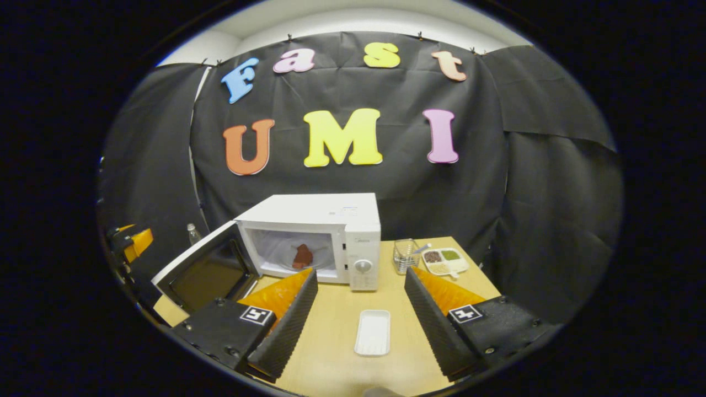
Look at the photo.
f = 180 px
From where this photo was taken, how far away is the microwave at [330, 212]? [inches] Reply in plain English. The depth is 19.4 in.
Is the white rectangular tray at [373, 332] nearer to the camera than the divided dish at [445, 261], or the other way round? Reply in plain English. the white rectangular tray
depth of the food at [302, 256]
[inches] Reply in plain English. It's about 22.7 in away.
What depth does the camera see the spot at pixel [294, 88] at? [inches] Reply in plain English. The spot at pixel [294, 88] sits about 26.2 in away.
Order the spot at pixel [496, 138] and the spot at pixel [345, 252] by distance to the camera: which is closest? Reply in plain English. Looks like the spot at pixel [345, 252].
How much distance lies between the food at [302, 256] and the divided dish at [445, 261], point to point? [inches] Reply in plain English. Estimated: 20.4 in.
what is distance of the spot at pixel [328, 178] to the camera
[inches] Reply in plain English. 32.2 in.
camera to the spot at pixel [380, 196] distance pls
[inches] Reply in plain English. It's 33.2 in away.
